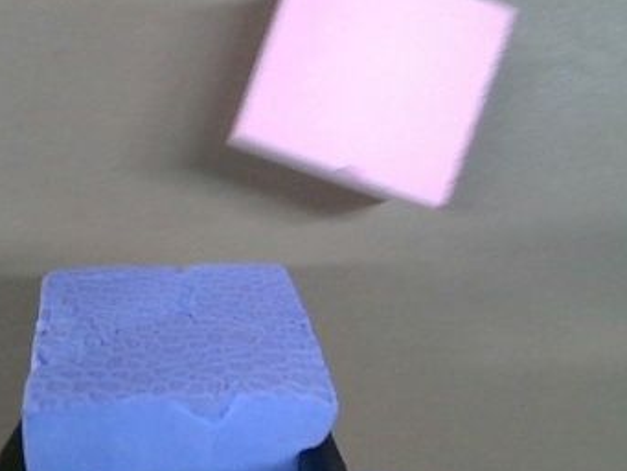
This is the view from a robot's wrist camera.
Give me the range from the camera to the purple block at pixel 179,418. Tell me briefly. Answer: Looks like 13.3 cm.
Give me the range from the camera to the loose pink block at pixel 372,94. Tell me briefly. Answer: Looks like 19.9 cm.
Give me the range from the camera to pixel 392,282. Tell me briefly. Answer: Looks like 26.6 cm.
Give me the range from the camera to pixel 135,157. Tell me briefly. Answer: Looks like 24.7 cm.
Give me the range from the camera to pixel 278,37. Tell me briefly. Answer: Looks like 19.4 cm.
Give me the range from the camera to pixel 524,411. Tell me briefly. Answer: Looks like 27.9 cm.
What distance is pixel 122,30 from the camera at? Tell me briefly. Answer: Somewhere near 24.2 cm.
